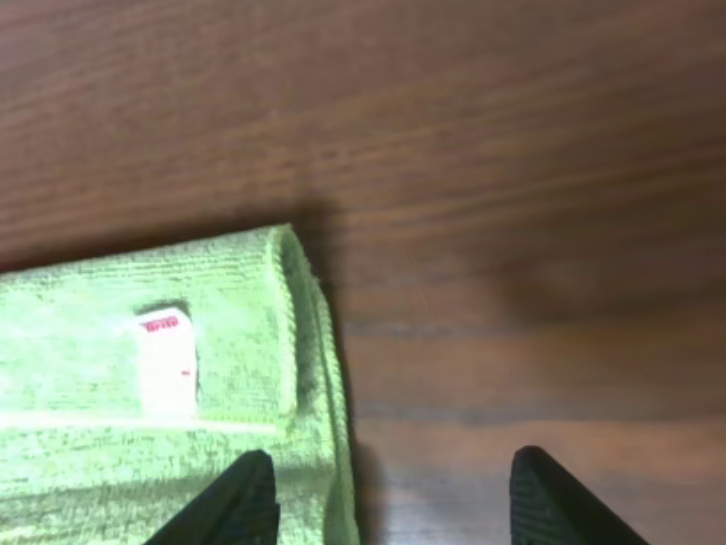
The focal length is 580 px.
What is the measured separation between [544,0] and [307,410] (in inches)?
5.56

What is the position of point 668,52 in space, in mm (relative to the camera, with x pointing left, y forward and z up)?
(-85, 158, 61)

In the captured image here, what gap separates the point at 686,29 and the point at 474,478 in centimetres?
13.9

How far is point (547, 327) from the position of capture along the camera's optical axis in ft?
0.523

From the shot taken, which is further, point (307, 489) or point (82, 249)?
point (82, 249)

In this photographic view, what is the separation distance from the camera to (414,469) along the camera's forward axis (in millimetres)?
167

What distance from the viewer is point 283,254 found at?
0.547 ft

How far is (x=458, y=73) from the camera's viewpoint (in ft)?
0.583

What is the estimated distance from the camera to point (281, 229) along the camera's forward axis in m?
0.166

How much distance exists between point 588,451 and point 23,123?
24.2 centimetres

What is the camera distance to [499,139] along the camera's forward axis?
0.560 ft

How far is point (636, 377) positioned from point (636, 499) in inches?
1.25

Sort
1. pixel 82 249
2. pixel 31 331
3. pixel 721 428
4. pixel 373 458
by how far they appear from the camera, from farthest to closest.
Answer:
pixel 82 249, pixel 31 331, pixel 373 458, pixel 721 428

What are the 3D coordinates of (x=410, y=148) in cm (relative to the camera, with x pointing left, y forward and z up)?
(-1.5, 18.0, 3.9)

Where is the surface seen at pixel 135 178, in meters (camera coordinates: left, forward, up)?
(0.083, 0.215, 0.035)

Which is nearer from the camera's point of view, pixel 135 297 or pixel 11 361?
pixel 135 297

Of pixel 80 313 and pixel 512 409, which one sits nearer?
pixel 512 409

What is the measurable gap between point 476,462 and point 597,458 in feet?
0.107

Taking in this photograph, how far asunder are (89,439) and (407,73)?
0.522 ft

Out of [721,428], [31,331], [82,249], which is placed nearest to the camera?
[721,428]

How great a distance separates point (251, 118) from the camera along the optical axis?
201mm

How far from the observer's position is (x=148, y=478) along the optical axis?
18.3 centimetres

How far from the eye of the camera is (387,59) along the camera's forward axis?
186mm
